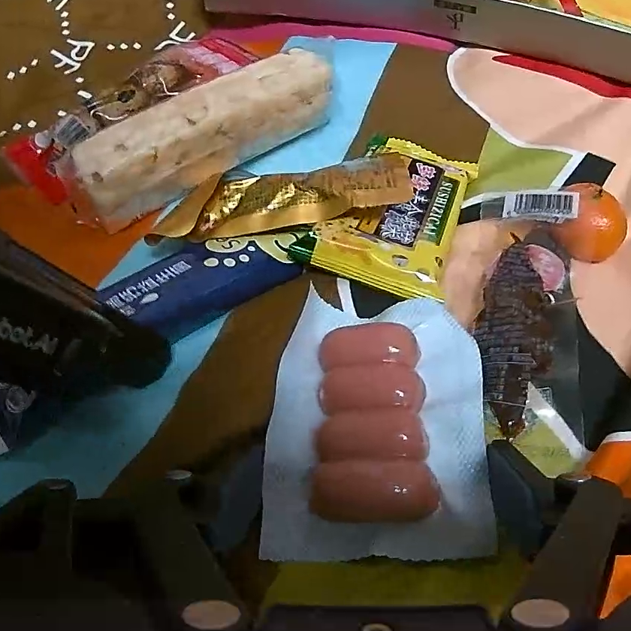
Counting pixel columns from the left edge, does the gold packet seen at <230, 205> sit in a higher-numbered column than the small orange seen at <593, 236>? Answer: no
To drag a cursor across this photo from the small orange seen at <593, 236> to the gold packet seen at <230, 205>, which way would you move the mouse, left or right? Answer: left
